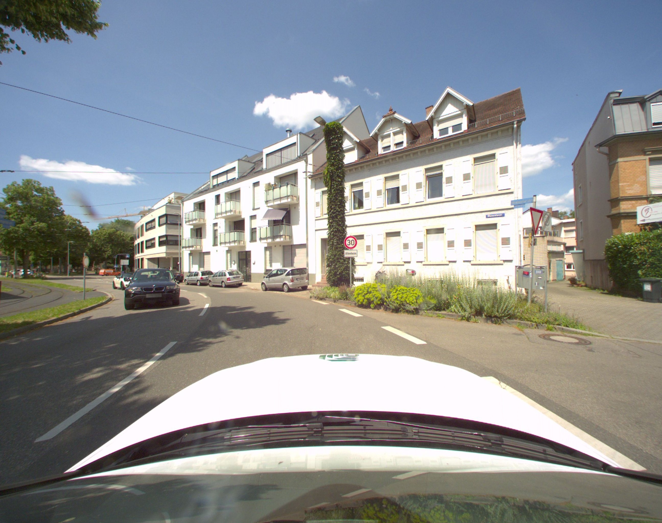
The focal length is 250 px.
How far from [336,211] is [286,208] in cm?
967

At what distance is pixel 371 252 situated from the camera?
1656cm

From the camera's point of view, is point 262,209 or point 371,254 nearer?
point 371,254

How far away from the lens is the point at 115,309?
33.2 ft

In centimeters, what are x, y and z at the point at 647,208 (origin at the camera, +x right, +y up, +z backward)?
(1334, 216, -1060)

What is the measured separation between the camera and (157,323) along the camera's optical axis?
699 cm

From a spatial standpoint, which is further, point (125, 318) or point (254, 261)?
point (254, 261)

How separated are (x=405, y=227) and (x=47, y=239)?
6296 centimetres

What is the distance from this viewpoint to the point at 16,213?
4162cm

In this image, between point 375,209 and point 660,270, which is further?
point 375,209

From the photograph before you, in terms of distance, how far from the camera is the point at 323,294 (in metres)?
11.6

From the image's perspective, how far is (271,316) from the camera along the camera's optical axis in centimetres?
765

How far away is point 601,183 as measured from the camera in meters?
15.4

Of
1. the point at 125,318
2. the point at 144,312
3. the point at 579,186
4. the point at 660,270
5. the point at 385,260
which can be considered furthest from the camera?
the point at 579,186

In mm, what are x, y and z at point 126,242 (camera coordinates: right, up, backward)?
(-67474, 5459, -79821)

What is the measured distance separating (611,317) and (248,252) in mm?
26219

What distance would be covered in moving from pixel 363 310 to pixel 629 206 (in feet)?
50.9

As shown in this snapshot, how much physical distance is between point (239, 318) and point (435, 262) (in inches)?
441

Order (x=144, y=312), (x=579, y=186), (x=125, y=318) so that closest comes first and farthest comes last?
(x=125, y=318) → (x=144, y=312) → (x=579, y=186)

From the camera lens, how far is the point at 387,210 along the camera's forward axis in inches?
629

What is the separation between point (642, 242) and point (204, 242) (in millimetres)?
33686

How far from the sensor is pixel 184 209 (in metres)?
31.7

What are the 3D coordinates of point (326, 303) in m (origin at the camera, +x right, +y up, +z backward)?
(-0.40, -1.80, -10.46)
